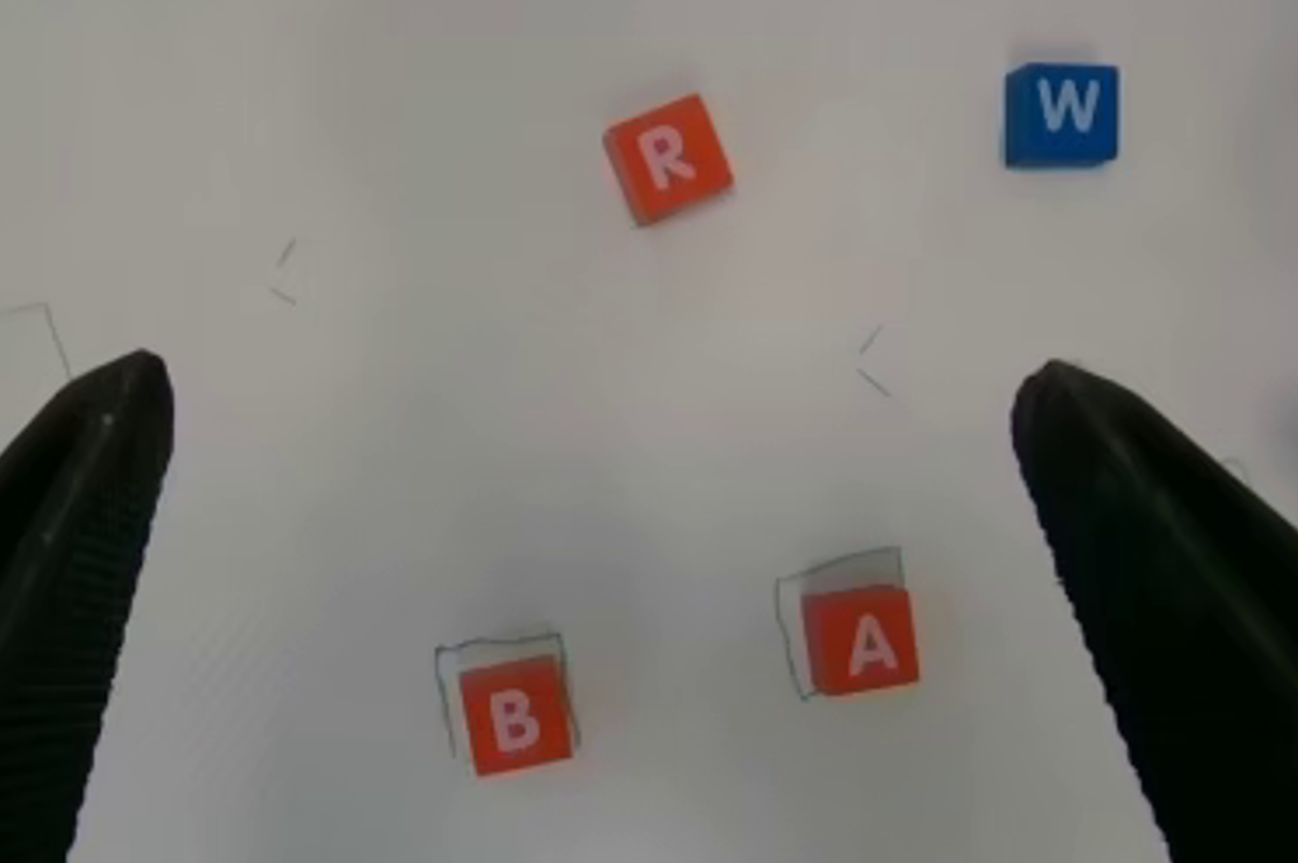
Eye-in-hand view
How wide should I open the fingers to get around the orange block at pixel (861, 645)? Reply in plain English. Looks like 3.3 cm.
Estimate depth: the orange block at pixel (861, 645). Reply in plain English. The depth is 34.3 cm.
